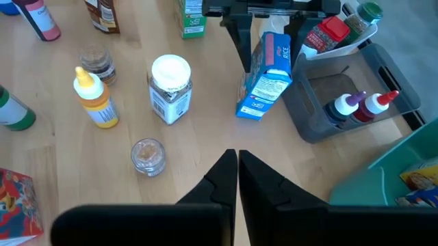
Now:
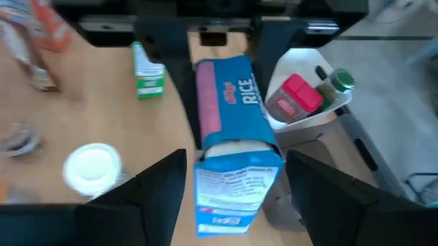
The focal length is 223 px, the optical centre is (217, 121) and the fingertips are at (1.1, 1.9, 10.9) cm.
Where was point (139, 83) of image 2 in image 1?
[186, 22]
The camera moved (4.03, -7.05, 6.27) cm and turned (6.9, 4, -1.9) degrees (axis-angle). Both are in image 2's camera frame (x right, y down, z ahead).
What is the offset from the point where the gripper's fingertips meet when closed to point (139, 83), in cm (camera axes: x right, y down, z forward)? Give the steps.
Same point in image 1: (186, 22)
Lens distortion: small
Corrected for the turn = (186, 22) rotated by (-6.9, -4, 1.9) degrees = (174, 51)
Parallax in x = 174 − 139 = 35 px
Pixels from centre = 174 − 217 = -43 px
Depth = (focal length × move right − pixels from centre × move ahead) / parallax = (223 × 4.03 − (-43) × 6.27) / 35 = (898.69 − (-269.61)) / 35 = 1168.3 / 35 = 33.4 cm
Right of the camera = (x − centre x) × depth / focal length = (139 − 217) × 33.4 / 223 = -11.7 cm
Down from the camera = (y − centre y) × depth / focal length = (83 − 121) × 33.4 / 223 = -5.7 cm
From the fingertips = (right, down, depth) − fingertips = (-11.7, -5.7, 33.4) − (1.1, 1.9, 10.9) = (-12.8, -7.6, 22.5) cm
Between the fingers? no
